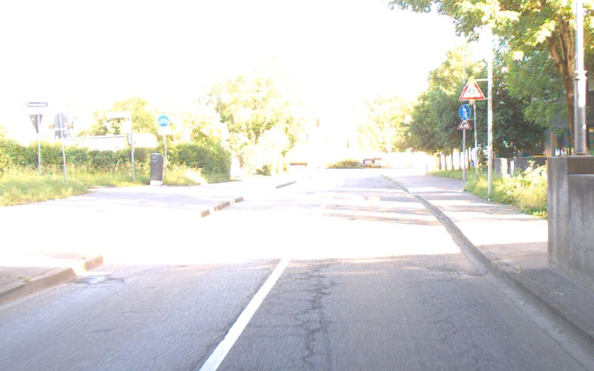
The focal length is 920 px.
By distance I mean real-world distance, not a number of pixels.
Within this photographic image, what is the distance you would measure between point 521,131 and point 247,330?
46.6 metres

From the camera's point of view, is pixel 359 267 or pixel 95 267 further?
pixel 95 267

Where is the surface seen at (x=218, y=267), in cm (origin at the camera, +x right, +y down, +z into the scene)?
(-115, 115, 1380)

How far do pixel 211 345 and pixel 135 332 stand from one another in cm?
113

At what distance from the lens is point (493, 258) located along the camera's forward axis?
532 inches

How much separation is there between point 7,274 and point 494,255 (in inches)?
275

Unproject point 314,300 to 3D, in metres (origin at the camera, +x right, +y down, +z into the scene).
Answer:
(0.20, 1.22, 10.27)

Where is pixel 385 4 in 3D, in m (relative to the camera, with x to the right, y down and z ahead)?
(2.07, -4.07, 21.54)

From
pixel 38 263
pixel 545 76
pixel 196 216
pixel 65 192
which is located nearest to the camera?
pixel 38 263

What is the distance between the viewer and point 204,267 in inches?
552

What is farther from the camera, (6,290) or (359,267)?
(359,267)

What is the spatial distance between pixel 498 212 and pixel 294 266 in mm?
11633

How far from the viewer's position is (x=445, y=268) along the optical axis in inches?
533

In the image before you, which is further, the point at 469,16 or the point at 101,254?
the point at 469,16

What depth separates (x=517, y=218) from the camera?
71.4 ft

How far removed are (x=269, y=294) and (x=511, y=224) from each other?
1011 centimetres

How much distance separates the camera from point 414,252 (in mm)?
15426

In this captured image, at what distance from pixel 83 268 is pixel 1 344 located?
18.1 feet

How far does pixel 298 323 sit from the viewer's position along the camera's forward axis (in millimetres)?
9029

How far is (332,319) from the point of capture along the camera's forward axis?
360 inches

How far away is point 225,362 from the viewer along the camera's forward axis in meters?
7.15

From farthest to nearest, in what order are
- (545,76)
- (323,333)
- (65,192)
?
1. (545,76)
2. (65,192)
3. (323,333)

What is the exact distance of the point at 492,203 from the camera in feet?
91.4
